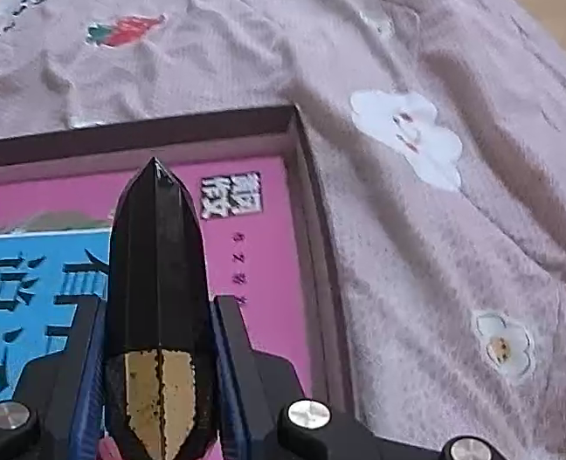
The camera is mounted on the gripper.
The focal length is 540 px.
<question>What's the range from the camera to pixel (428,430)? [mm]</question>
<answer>180 millimeters, roughly.</answer>
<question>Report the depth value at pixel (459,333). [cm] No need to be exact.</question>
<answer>Maybe 21 centimeters.</answer>
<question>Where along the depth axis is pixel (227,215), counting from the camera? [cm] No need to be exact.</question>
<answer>Somewhere near 27 centimeters.</answer>
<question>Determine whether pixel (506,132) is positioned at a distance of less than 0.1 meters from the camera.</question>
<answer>No.</answer>
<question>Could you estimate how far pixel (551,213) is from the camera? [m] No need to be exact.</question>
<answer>0.25 meters.</answer>
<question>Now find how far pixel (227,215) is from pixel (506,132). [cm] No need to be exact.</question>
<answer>They're about 17 centimeters apart.</answer>
